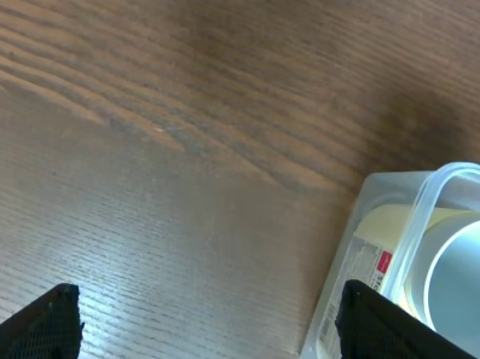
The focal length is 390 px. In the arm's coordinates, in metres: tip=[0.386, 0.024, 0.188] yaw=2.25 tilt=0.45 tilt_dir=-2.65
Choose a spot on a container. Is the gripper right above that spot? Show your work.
Container: at (460, 187)
Where the gripper would land: (174, 206)
Offset right in the image ≈ 0.158 m
Offset up in the image ≈ 0.021 m
Image right, in the arm's axes = (cos(yaw), sin(yaw)) = (cos(2.25), sin(2.25)) = (-0.628, 0.778)
Image up, in the arm's axes = (-sin(yaw), cos(yaw)) = (-0.778, -0.628)
Move = offset right × image right + offset up × image up = 0.158 × (-0.628, 0.778) + 0.021 × (-0.778, -0.628) = (-0.116, 0.110) m
Target = tip + move = (0.386, 0.024) + (-0.116, 0.110) = (0.270, 0.134) m
Distance to move = √((-0.116)² + 0.110²) = 0.160 m
Lined up (within 0.02 m)? 0.160 ≥ 0.02, so no
